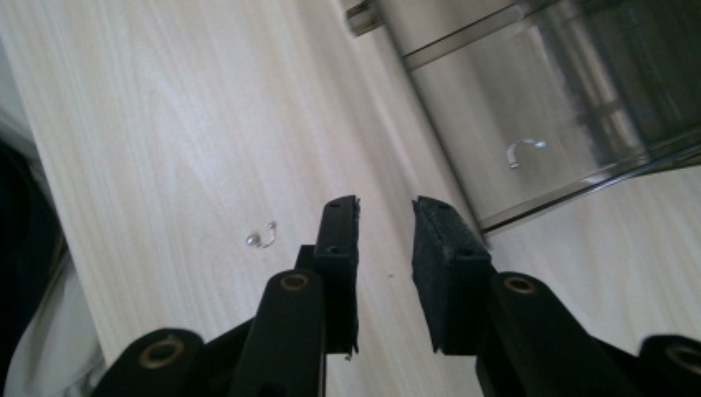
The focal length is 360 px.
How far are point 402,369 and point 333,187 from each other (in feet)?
0.32

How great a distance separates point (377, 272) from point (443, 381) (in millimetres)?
62

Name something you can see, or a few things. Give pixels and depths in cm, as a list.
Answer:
- tiny silver hook-shaped earring [250,240]: 18.2 cm

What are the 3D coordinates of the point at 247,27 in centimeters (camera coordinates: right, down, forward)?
(-5.4, -9.0, 18.9)

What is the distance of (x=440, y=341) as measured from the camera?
0.246ft

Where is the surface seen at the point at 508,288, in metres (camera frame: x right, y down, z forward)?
(0.029, 0.017, 0.066)

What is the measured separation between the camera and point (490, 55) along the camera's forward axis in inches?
7.25

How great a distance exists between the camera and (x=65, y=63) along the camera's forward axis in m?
0.19

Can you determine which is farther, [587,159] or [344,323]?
[587,159]

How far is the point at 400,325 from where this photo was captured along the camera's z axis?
178 millimetres

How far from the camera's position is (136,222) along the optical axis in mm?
184

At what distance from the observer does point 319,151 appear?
0.602 feet

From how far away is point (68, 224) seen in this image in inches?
7.25

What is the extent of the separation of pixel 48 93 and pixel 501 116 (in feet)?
0.78

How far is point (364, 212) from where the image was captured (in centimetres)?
18.1

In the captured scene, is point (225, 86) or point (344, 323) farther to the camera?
point (225, 86)
